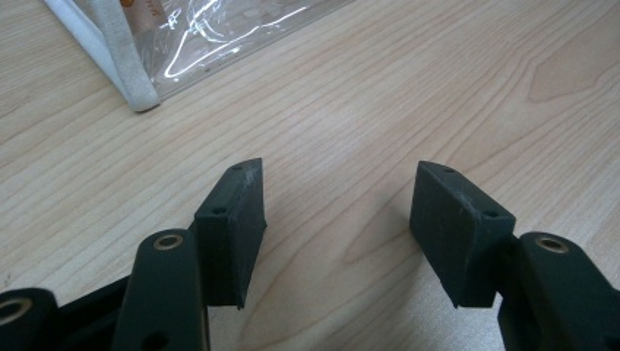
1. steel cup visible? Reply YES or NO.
NO
2. How far is the bag located at 182,44 from me, looking through this camera, in m? It may not be in the frame, in which case answer "n/a".
Around 0.149m
